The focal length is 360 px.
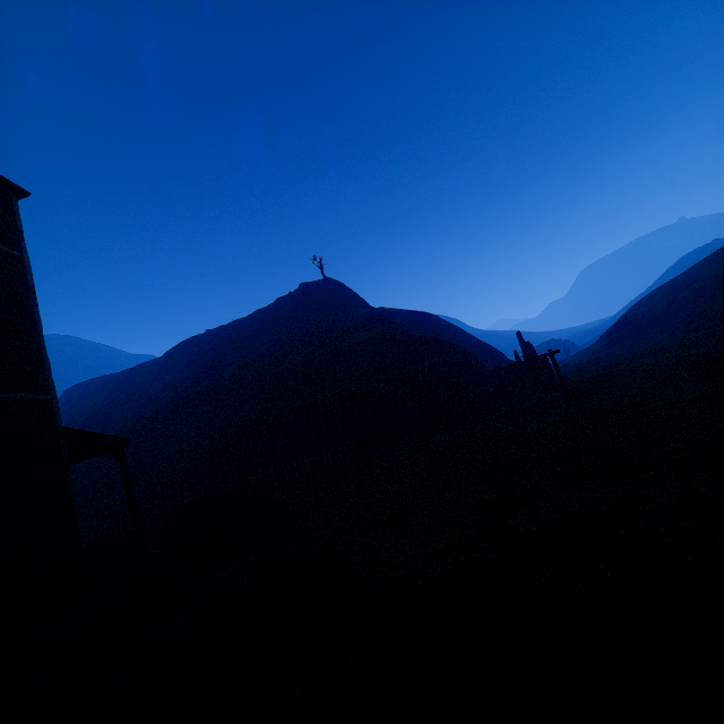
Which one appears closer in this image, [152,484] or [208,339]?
[152,484]

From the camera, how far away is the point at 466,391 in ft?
70.4

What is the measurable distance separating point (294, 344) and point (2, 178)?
81.5 ft

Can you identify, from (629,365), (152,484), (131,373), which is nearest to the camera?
(152,484)

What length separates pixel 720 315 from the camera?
78.6ft

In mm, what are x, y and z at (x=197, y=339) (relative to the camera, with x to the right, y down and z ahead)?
(-24198, -3243, 53219)

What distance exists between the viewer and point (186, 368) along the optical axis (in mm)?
49531

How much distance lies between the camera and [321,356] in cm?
2562

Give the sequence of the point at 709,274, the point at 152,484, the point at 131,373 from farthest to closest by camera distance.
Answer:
the point at 131,373, the point at 709,274, the point at 152,484

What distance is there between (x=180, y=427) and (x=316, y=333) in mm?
14027

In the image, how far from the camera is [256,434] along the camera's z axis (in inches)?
762

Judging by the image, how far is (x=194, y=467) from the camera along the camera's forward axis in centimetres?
1909

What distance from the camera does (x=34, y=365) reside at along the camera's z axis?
9.20 m

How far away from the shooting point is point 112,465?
81.7 feet

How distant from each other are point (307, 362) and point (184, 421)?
11231mm

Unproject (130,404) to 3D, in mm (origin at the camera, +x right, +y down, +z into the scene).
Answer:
(-28858, 5292, 45156)

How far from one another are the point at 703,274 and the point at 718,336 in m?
25.6

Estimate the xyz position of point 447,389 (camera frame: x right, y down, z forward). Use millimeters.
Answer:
(4888, 1586, 20719)

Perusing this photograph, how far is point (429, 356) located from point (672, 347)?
50.2 ft

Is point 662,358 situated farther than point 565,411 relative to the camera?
Yes

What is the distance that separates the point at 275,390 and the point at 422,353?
10.5m

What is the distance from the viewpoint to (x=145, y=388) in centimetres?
4906
